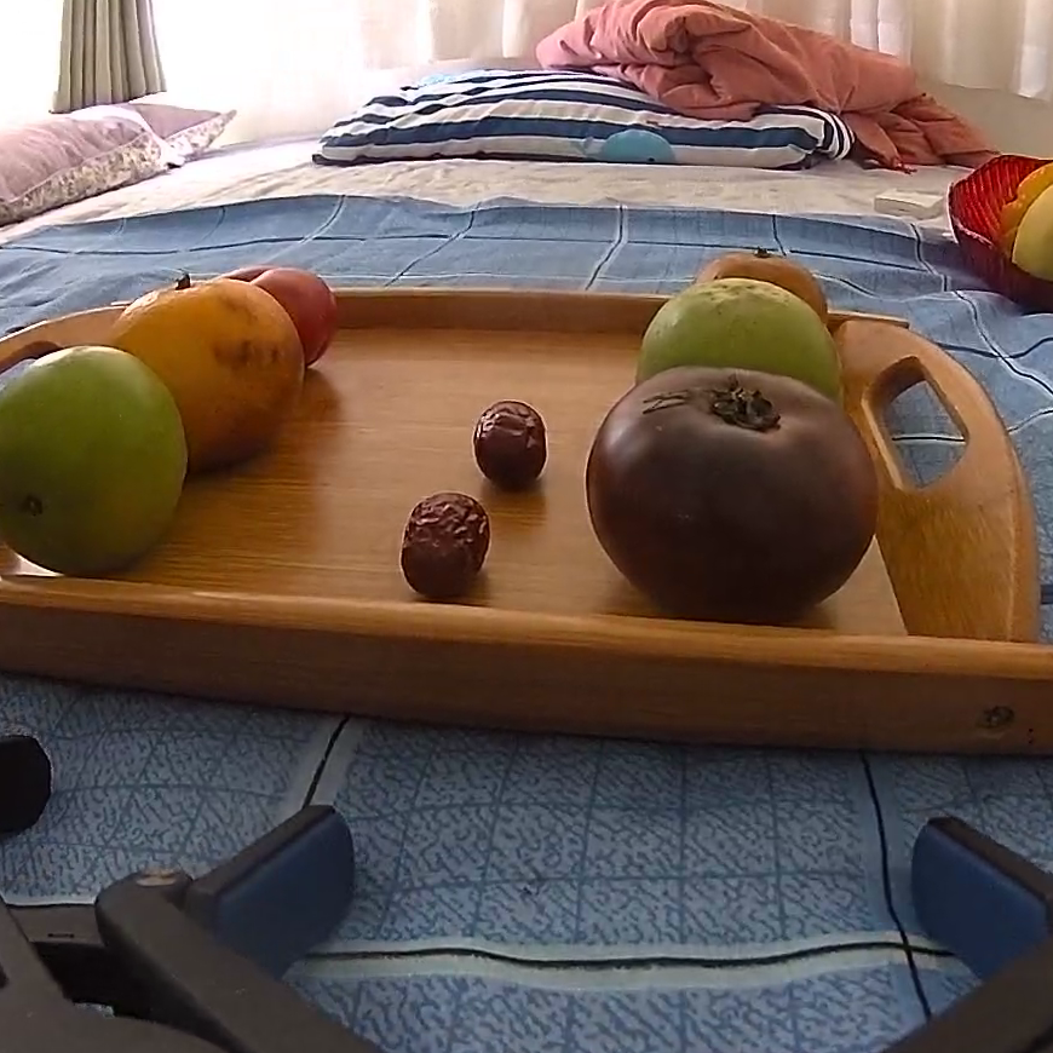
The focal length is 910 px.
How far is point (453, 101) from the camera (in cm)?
108.2
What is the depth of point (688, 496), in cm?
18.1
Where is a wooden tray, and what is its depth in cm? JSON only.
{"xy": [932, 675], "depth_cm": 16.2}
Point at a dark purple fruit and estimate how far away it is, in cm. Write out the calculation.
Location: (448, 534)
Opposite edges: (404, 539), (486, 553)
Apparent size = √((486 − 404)² + (553 − 539)²) = 83 px
True size ≈ 1.9 cm
Depth = focal length × true size / apparent size = 910 × 1.9 / 83 = 20.8 cm
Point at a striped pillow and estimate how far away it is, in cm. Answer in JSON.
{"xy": [541, 113], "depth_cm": 102.7}
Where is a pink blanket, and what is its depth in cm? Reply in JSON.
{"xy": [703, 58], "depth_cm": 99.6}
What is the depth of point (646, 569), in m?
0.19
